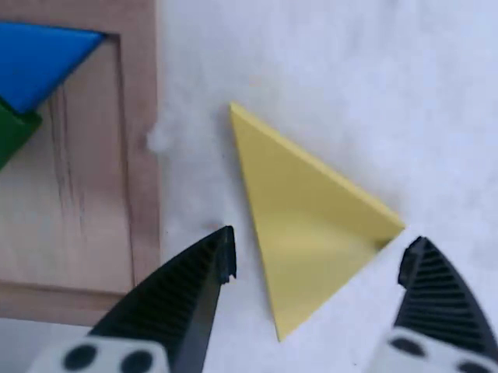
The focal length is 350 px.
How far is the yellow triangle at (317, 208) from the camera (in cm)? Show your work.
True span ~ 4.0 cm
Endpoints: (254, 222), (374, 196)
Span in pixels = sqrt((374 - 254)**2 + (222 - 196)**2) = 123 px
Depth = focal length * true span / span in pixels = 350 * 4.0 / 123 = 11.4 cm
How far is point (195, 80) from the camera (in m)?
0.10
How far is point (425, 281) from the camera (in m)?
0.09
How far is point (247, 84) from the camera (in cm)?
10.2
